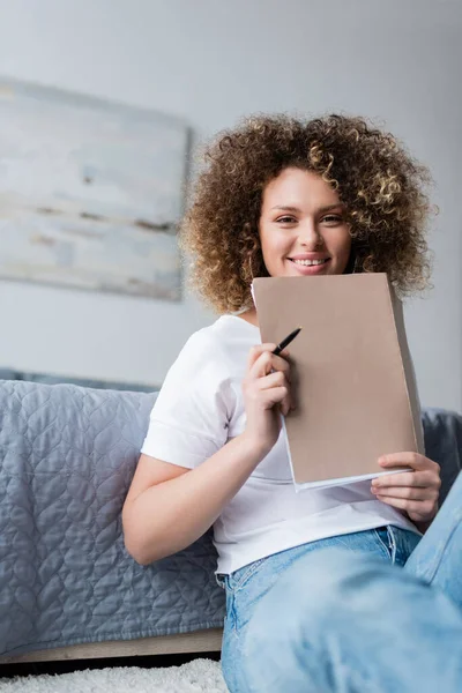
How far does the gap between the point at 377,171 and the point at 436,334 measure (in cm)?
205

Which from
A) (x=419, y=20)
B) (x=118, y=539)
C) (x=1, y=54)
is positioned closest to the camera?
(x=118, y=539)

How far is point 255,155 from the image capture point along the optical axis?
1186 millimetres

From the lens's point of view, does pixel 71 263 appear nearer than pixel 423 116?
Yes

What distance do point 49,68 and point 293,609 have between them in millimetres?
2418

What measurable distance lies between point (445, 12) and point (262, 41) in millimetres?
858

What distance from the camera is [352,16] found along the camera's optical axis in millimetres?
3129

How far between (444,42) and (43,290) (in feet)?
6.62

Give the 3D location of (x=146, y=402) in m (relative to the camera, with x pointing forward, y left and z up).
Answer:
(1.19, 0.13, -0.09)

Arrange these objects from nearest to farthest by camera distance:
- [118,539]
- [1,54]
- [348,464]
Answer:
[348,464], [118,539], [1,54]

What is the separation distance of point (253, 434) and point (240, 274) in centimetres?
45

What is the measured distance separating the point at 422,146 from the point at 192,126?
102cm

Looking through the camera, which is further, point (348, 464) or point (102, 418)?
point (102, 418)

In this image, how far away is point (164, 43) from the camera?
2805 mm

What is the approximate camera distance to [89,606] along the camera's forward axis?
3.47ft

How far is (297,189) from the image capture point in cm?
112

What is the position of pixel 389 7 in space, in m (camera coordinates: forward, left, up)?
(3.18, -0.65, 1.39)

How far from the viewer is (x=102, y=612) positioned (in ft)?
3.49

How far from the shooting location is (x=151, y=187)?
2.75m

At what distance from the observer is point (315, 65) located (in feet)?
10.0

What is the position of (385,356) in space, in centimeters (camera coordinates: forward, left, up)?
(89, -18, -1)

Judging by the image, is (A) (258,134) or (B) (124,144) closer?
(A) (258,134)

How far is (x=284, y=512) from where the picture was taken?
3.02 feet
